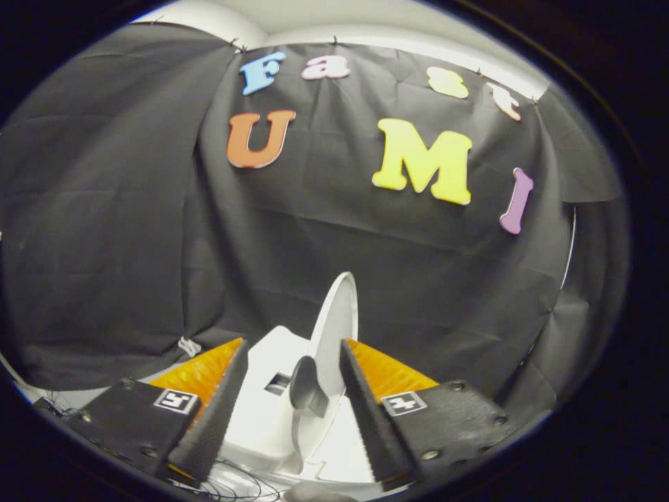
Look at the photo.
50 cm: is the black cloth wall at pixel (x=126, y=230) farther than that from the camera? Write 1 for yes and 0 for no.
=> 1
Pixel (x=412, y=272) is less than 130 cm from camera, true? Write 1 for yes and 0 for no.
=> 1
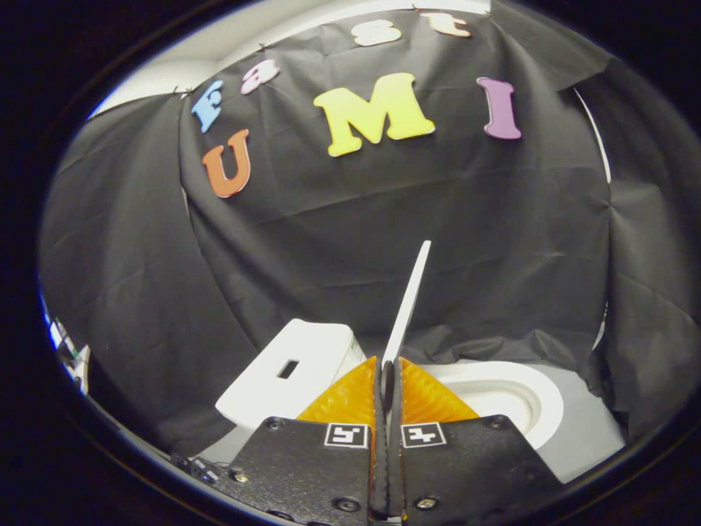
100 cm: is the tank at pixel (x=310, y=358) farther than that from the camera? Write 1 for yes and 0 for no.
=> 0
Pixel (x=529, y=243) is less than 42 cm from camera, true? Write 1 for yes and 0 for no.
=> 0
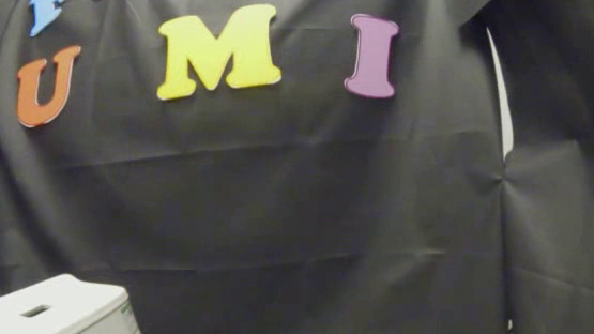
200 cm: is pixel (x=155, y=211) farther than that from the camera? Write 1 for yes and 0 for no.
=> 0
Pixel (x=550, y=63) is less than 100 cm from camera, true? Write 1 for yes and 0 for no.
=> 1
